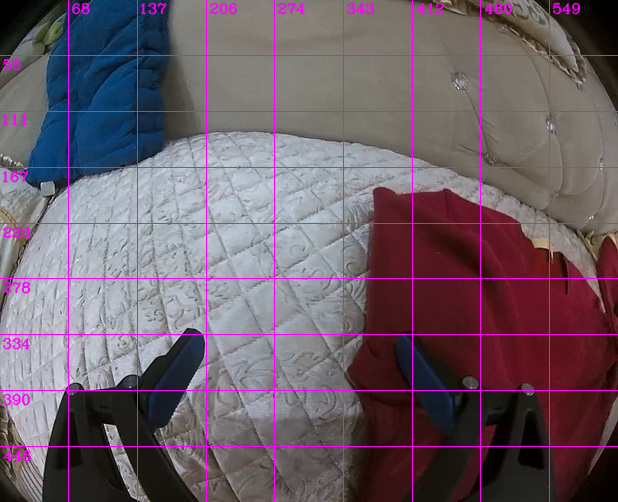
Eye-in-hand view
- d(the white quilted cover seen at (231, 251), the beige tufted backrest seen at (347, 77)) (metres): 0.267
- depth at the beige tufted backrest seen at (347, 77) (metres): 0.235
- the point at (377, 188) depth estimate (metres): 0.183
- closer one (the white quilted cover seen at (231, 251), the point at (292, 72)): white quilted cover seen at (231, 251)
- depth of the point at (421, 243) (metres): 0.146
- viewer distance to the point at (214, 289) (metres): 0.169
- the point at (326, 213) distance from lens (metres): 0.208
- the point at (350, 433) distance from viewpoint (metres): 0.111
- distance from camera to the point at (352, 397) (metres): 0.124
